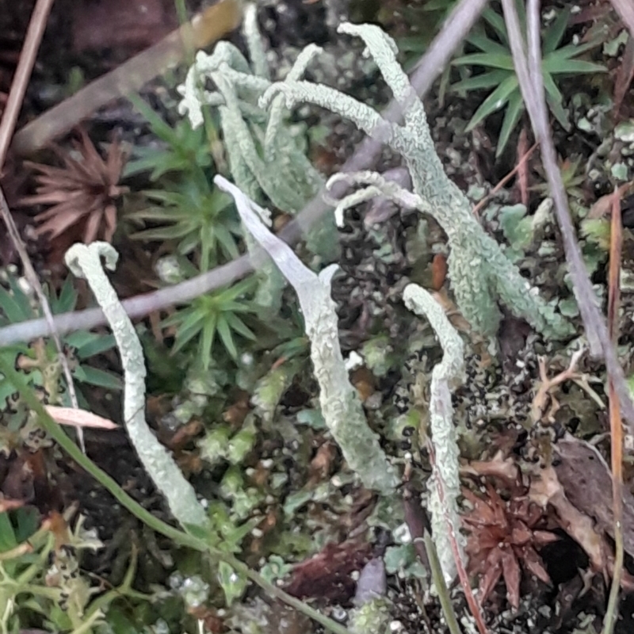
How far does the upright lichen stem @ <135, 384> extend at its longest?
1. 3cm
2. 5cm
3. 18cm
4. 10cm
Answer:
1.
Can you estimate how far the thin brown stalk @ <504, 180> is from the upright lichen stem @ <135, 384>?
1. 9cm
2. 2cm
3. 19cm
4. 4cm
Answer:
4.
